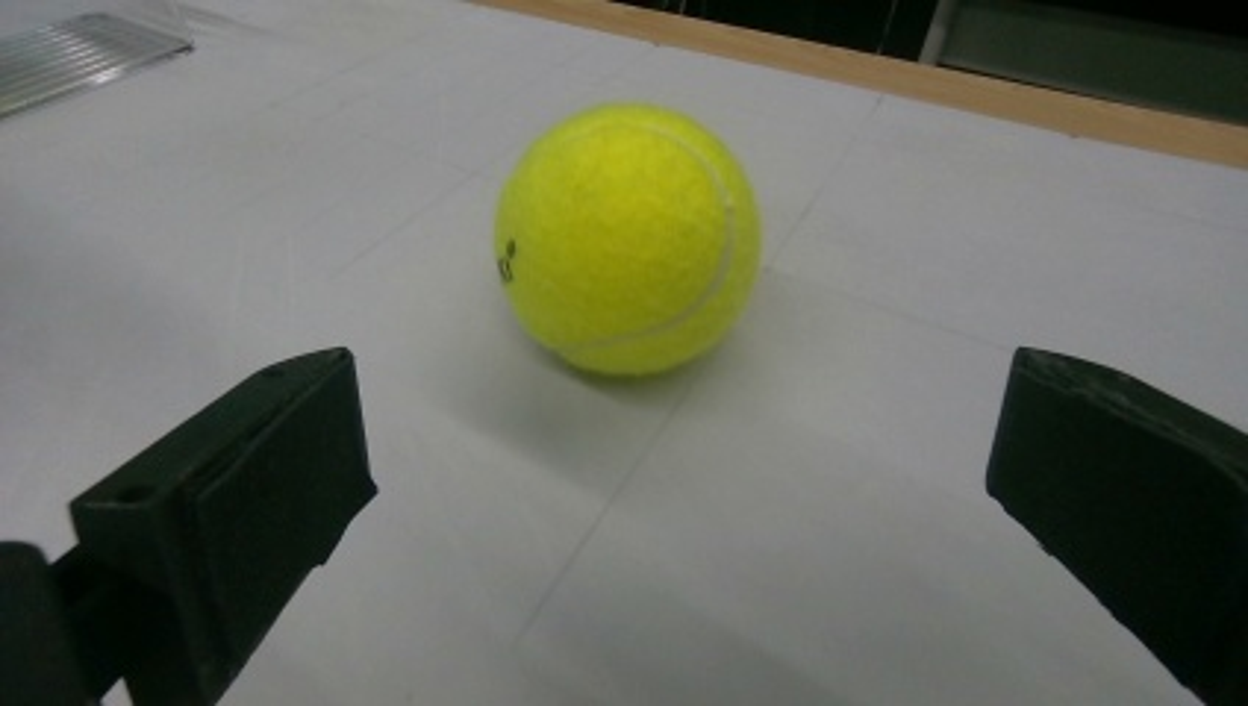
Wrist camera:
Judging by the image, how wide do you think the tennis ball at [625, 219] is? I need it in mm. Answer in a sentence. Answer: The real-world width of the tennis ball at [625, 219] is close to 60 millimeters.
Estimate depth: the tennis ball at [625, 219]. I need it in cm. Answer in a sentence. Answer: The distance between the lens and the tennis ball at [625, 219] is 13.1 centimeters.
